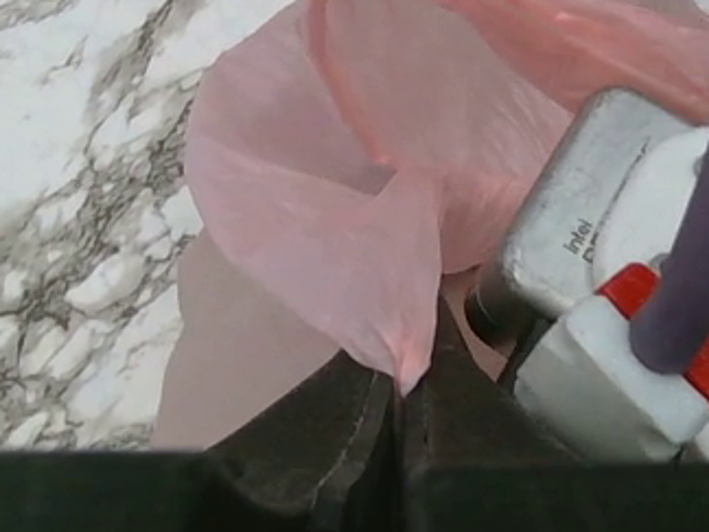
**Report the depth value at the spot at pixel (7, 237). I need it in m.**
Estimated at 0.446 metres.

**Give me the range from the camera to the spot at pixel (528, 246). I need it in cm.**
It's 11.6 centimetres away.

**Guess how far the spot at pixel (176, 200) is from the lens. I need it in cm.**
It's 43.0 centimetres away.

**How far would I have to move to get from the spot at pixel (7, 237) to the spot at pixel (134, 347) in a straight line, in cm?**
I'd say 9.3 centimetres.

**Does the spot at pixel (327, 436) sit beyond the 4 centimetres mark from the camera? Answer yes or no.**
yes

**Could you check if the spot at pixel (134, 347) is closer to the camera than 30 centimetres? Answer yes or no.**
no

